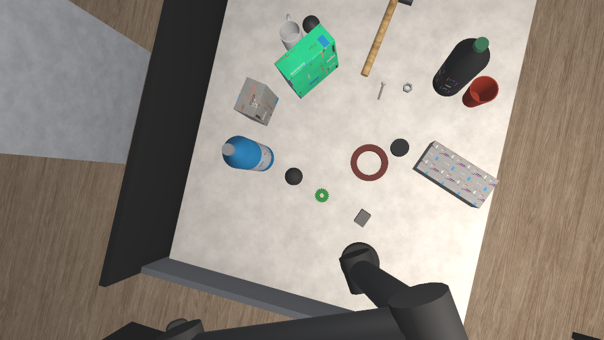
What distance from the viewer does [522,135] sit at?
182.8cm

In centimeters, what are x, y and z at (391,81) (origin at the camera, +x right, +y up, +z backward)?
(28.4, 27.7, -113.0)

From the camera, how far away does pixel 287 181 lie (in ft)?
3.694

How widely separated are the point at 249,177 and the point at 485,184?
0.712 m

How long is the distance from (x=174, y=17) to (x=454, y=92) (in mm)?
820

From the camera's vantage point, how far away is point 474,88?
1.062m

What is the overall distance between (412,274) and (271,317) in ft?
3.746

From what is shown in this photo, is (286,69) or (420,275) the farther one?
(420,275)

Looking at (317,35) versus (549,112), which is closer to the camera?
(317,35)

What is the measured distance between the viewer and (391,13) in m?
1.116

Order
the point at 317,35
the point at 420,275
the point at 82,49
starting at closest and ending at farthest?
the point at 317,35, the point at 420,275, the point at 82,49

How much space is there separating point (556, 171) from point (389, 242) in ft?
4.051

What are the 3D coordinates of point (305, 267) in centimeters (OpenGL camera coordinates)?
(1.0, -31.2, -115.0)

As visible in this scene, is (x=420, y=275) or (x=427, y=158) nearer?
(x=427, y=158)

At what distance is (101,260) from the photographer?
7.094ft

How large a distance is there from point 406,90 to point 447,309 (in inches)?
30.42

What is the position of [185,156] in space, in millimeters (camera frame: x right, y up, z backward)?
(-390, 46, -1203)

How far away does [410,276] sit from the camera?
1.099 metres

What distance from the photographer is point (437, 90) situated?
3.561ft

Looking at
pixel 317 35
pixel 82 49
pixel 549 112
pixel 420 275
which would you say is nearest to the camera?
pixel 317 35

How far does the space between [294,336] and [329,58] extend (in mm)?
753

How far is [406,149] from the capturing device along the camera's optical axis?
108.9 centimetres

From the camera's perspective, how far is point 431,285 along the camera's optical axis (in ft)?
1.783
